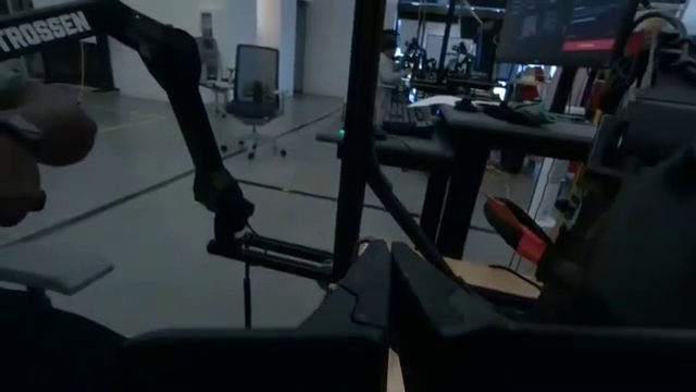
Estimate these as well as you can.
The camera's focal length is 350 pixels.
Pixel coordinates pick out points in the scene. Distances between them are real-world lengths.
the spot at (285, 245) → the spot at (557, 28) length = 0.86 m
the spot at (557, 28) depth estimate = 0.89 m
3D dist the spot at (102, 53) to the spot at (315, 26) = 3.04 m
